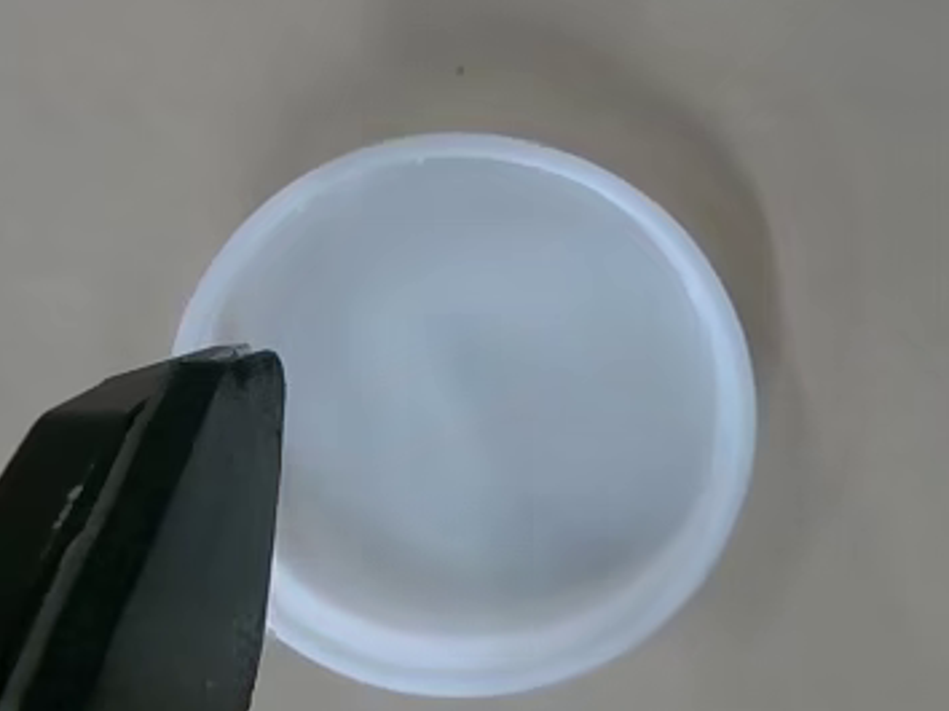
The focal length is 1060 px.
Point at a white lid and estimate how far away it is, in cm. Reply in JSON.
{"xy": [481, 460], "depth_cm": 11.8}
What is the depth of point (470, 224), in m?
0.114
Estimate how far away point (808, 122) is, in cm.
11.5
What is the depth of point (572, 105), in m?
0.114
